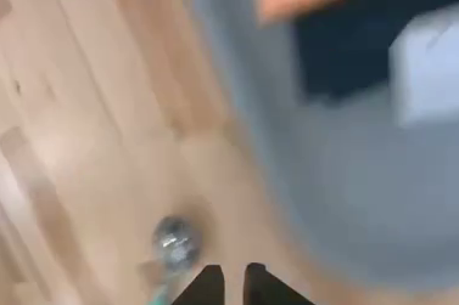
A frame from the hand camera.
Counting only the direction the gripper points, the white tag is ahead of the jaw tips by 100 mm.
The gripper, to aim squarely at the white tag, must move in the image up.
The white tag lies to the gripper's right.
